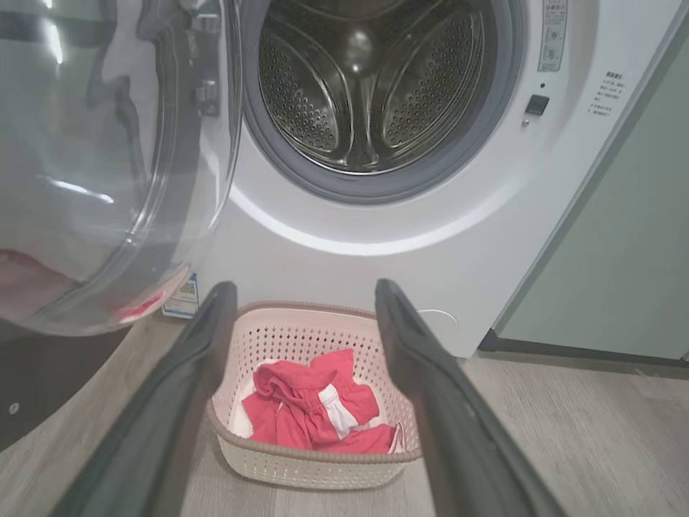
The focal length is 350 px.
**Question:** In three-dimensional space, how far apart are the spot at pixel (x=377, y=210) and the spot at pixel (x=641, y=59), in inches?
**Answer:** Around 13.9 in, point to point.

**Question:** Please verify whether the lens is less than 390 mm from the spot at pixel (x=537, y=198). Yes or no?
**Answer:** No

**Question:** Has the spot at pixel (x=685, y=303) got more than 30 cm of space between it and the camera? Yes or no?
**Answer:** Yes

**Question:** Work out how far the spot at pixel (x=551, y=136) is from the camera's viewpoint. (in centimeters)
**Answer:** It's roughly 47.6 cm from the lens.

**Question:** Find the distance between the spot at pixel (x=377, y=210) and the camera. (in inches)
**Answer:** Maybe 21.6 in.

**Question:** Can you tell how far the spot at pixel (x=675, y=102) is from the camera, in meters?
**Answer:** I'd say 0.457 m.

